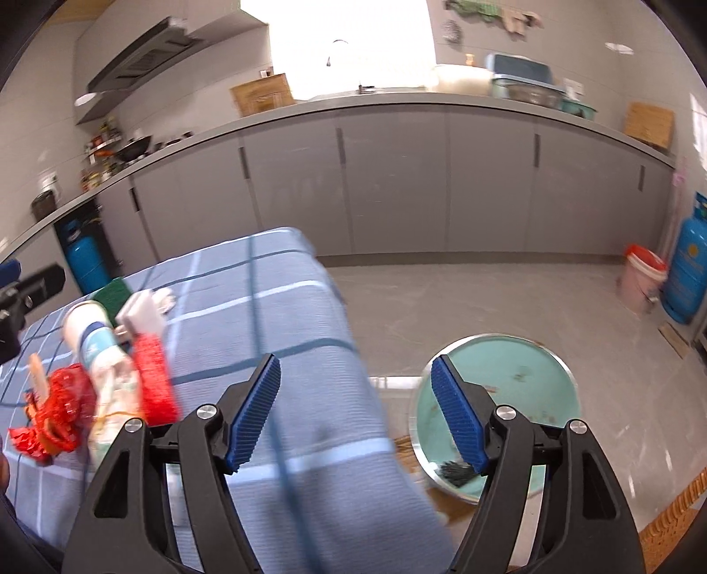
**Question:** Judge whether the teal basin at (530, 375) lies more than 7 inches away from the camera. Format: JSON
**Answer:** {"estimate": true}

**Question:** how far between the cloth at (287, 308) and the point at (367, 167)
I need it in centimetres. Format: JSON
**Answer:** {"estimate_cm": 90.0}

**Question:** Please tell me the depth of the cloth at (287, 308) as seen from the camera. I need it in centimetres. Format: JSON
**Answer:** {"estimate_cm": 28.2}

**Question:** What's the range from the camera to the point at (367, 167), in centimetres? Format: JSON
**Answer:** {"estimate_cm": 101.3}

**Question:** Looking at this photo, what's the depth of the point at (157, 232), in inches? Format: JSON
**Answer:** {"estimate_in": 50.3}

